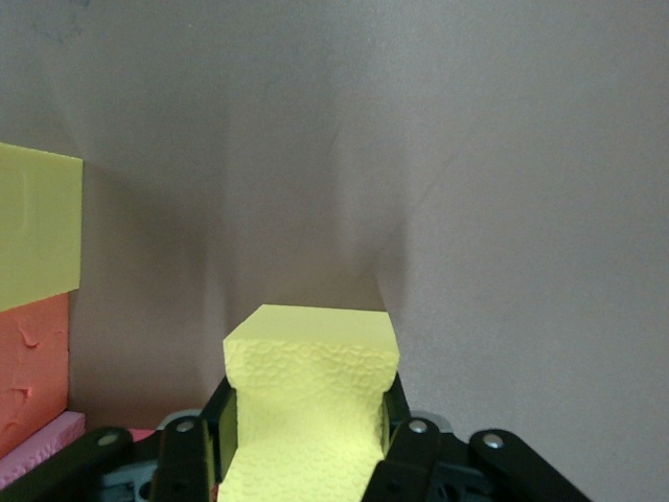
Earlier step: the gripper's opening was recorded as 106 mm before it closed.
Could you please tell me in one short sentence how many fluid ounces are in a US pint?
There are 16 US fluid ounces in a US pint.
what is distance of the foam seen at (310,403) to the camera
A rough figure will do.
Roughly 137 mm from the viewpoint.
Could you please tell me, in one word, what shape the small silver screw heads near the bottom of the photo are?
Round
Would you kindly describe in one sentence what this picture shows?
A black gripper has a textured yellow block between its fingers, with a stack of colourful blocks at the left and a plain grey surface behind.
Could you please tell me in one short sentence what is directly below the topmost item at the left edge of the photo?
An orange-red block is directly below it.
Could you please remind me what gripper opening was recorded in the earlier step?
106 mm
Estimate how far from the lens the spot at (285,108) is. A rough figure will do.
I'd say 185 mm.
